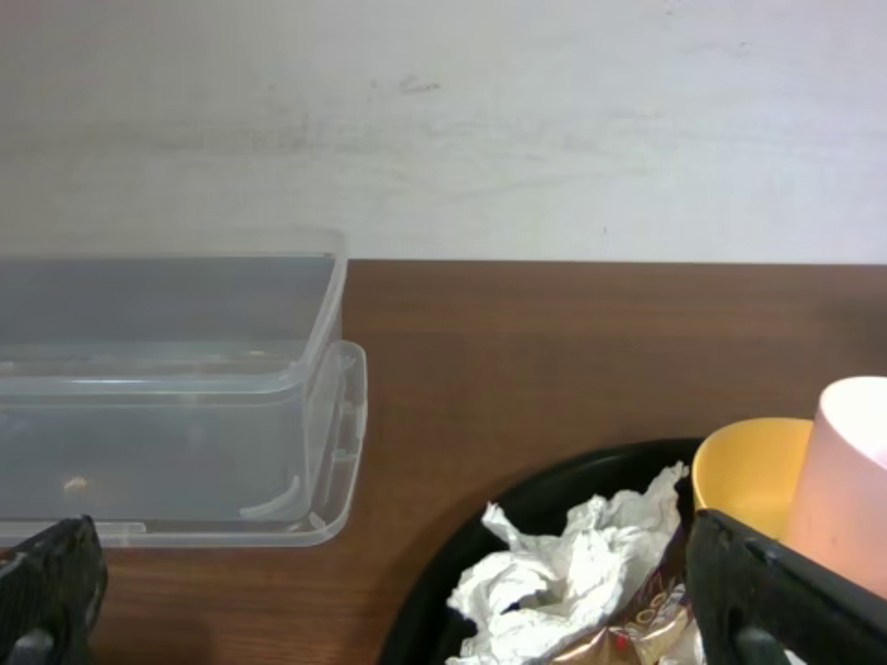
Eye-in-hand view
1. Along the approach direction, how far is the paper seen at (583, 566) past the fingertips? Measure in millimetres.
about 101 mm
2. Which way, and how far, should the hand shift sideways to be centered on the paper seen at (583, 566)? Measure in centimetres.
right 7.3 cm
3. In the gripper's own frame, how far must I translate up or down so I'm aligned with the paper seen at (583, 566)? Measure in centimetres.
down 11.4 cm
